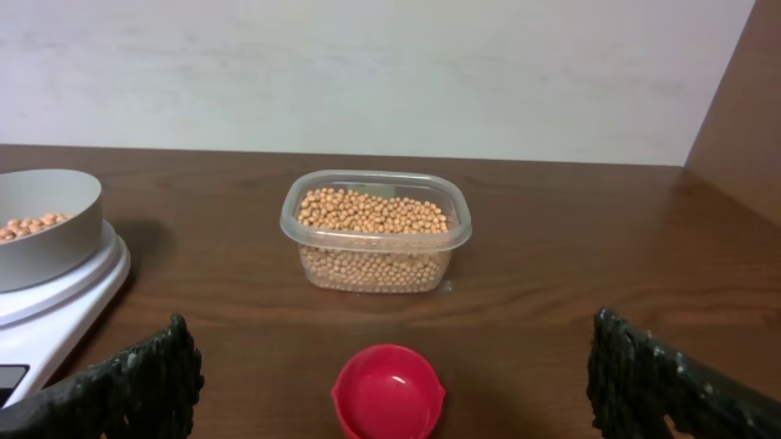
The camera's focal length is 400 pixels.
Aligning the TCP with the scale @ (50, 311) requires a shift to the left.
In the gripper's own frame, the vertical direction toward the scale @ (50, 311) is down.
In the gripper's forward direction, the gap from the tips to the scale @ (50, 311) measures 15.8 centimetres.
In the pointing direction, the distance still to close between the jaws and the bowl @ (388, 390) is 11.2 centimetres.
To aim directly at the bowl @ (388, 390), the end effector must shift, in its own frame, down.
